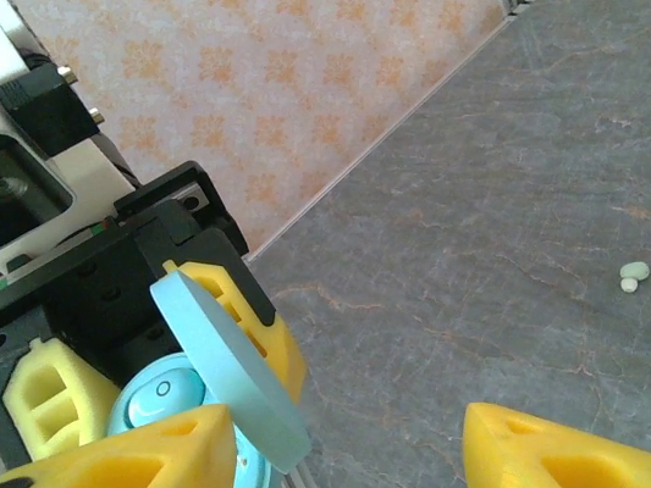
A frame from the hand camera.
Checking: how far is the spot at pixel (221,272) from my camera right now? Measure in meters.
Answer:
0.154 meters
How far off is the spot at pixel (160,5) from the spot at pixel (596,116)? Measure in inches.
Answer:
21.3 inches
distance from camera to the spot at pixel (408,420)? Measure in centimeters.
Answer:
42.9 centimeters
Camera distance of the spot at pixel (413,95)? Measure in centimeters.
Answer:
81.9 centimeters
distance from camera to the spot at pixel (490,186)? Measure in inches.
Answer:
21.5 inches
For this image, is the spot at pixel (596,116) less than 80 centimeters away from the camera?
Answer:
yes
